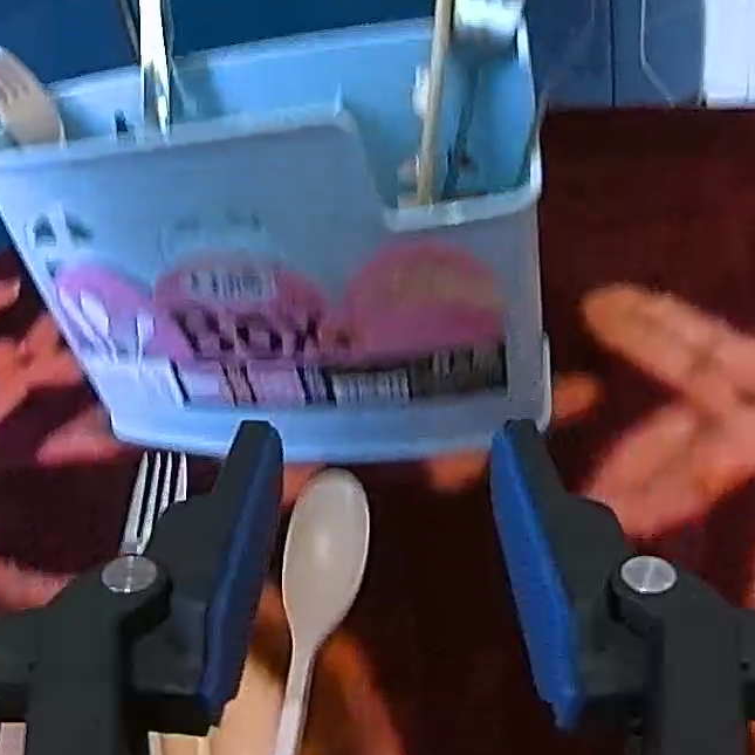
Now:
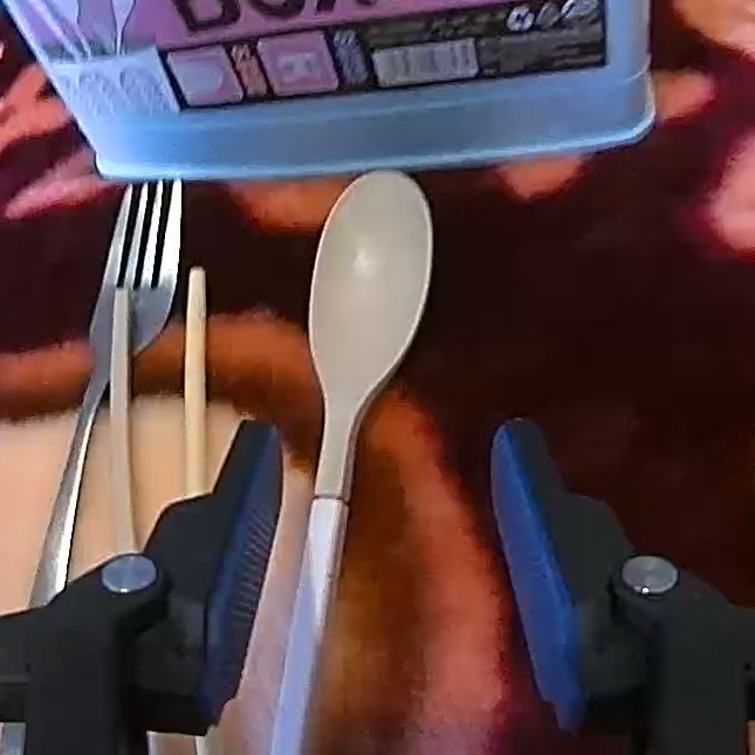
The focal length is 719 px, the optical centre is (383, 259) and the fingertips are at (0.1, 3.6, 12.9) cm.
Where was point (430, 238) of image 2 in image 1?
[368, 526]
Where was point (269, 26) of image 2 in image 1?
[255, 358]
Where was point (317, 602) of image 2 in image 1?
out of view
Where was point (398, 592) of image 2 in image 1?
out of view
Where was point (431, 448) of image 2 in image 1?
[365, 672]
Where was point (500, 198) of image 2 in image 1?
[423, 492]
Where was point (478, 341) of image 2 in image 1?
[402, 602]
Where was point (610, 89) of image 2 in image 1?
[510, 405]
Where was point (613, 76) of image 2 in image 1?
[512, 398]
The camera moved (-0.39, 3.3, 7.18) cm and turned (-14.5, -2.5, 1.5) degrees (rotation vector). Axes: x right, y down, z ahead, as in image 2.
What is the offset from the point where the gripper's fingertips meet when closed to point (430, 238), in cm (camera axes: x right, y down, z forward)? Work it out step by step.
In image 1: (368, 526)
Lens distortion: too large to triangulate
Depth ≈ 16.4 cm
Right of the camera = (x − centre x) × depth ÷ focal length = (430 − 383) × 16.4 ÷ 719 = 1.1 cm
Down from the camera = (y − centre y) × depth ÷ focal length = (238 − 259) × 16.4 ÷ 719 = -0.5 cm
From the fingertips = (right, down, depth) − fingertips = (1.1, -0.5, 16.4) − (0.1, 3.6, 12.9) = (1.0, -4.1, 3.5) cm
Is that point where the fingertips would close? no
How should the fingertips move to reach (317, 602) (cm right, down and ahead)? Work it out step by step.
In image 1: out of view, so can't triangulate
Depth ≈ 11.9 cm
Right of the camera ≈ -1.2 cm
Down from the camera ≈ 6.2 cm
From the fingertips = (right, down, depth) − fingertips = (-1.2, 6.2, 11.9) − (0.1, 3.6, 12.9) = (-1.3, 2.6, -1.0) cm
Is that point where the fingertips would close? no
